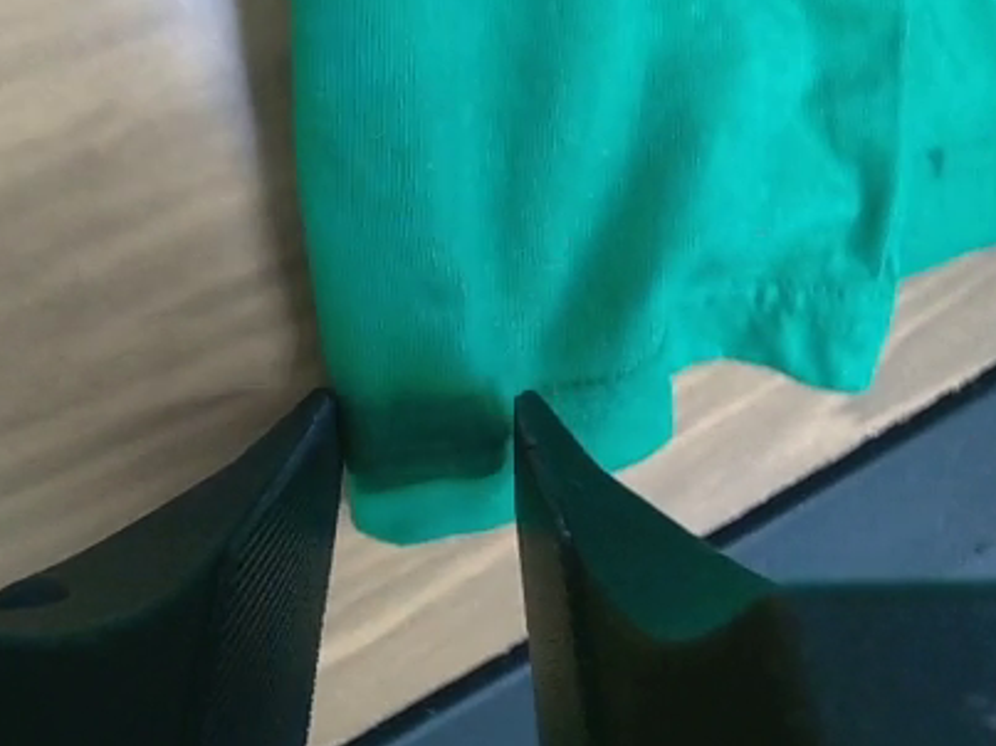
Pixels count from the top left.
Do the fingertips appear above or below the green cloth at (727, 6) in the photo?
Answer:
Below.
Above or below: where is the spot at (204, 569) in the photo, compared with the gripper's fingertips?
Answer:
Below.
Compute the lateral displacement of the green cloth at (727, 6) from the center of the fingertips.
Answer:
Right: 4.7 centimetres.
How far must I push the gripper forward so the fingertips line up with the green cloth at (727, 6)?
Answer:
4.6 centimetres.
